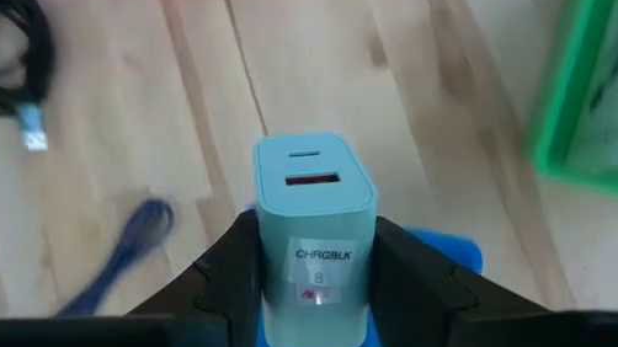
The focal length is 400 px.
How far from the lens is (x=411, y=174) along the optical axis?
246 mm

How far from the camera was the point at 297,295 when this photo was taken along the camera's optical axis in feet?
0.29

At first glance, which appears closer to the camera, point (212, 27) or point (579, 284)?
point (579, 284)

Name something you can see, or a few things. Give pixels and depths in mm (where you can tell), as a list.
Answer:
- blue bin (461,251)
- pale teal charger block (313,214): 82 mm

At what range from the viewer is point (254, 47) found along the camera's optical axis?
0.26 meters

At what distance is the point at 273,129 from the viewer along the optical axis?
257mm

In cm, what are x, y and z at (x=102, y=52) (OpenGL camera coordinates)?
(-14.6, 8.6, -27.3)

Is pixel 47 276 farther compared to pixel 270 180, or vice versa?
pixel 47 276

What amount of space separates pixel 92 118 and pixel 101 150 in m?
0.02

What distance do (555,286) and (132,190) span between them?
267 mm

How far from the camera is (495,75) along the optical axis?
0.24 meters

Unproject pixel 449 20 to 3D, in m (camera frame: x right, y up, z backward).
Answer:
(0.084, 0.092, -0.245)

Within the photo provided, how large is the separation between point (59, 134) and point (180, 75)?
101mm

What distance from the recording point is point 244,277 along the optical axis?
0.236 feet

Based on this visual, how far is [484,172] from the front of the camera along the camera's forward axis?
24.1 cm

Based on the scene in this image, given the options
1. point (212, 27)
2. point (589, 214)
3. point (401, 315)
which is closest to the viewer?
point (401, 315)

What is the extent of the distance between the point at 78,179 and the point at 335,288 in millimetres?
251

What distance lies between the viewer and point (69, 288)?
0.894 ft
